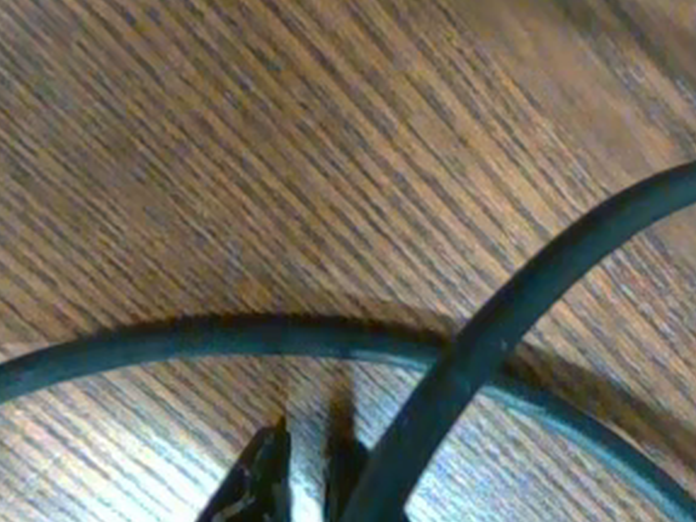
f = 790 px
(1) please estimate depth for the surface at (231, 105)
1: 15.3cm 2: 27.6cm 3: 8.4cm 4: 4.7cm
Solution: 3
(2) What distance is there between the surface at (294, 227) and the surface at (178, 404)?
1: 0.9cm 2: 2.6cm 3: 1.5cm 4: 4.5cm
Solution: 2
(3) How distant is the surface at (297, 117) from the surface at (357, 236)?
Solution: 1.6cm
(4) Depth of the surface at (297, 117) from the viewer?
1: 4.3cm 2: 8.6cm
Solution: 2
